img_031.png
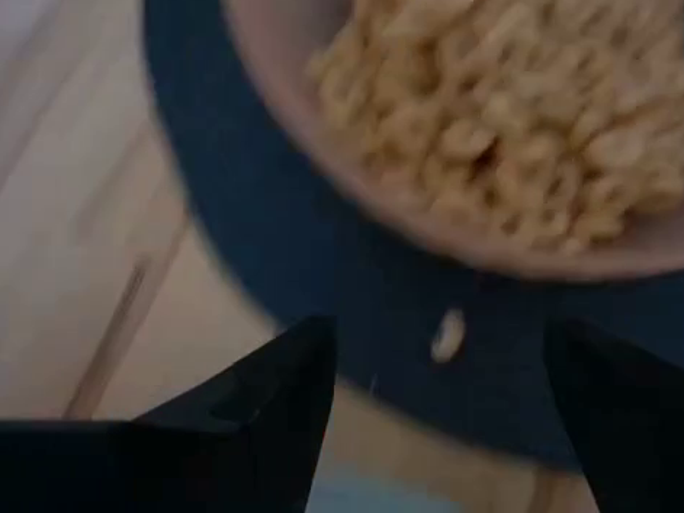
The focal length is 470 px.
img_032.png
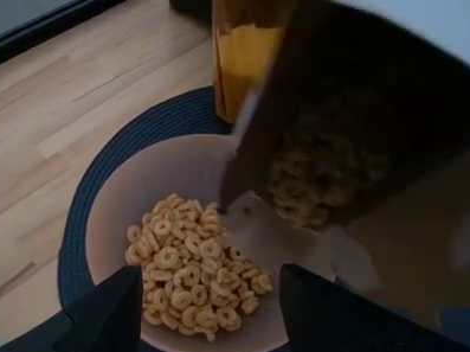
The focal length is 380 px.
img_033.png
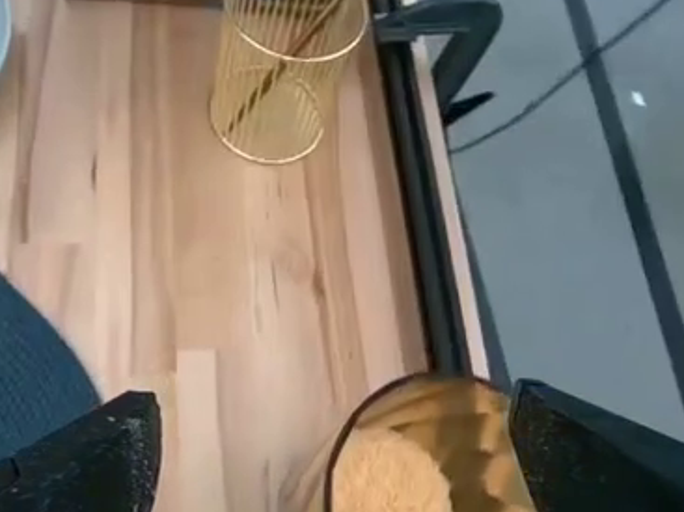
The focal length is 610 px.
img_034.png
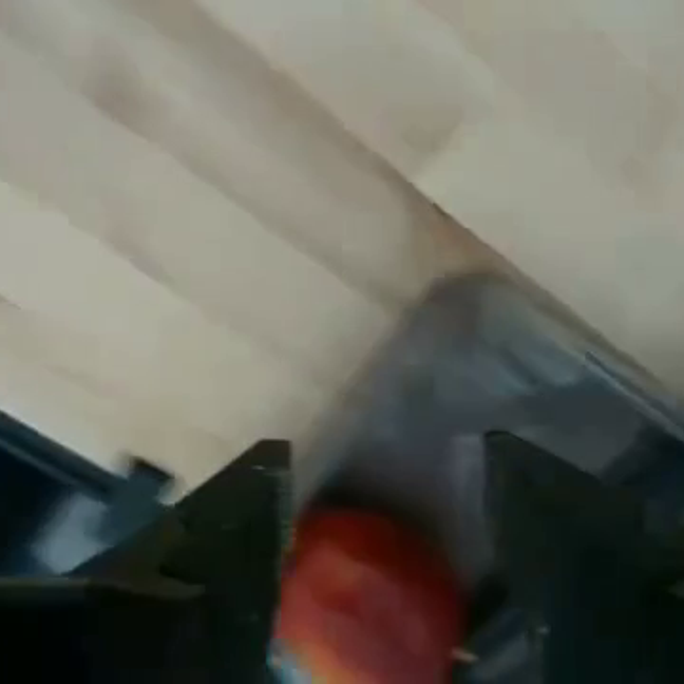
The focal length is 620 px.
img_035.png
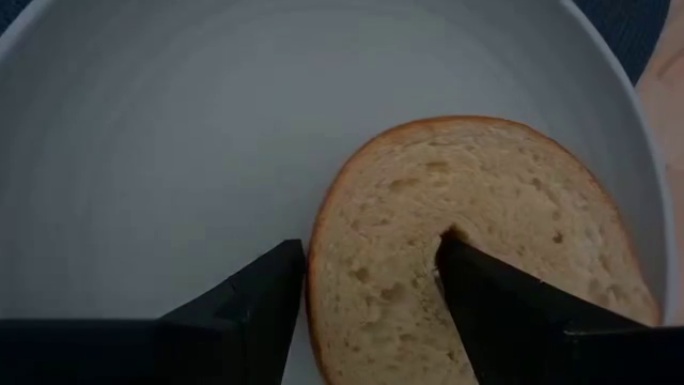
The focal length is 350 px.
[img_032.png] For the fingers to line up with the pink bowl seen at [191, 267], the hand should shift 4 mm left.
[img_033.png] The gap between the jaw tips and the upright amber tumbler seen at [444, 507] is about 189 mm.
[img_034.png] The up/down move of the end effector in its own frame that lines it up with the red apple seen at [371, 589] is 124 mm down.
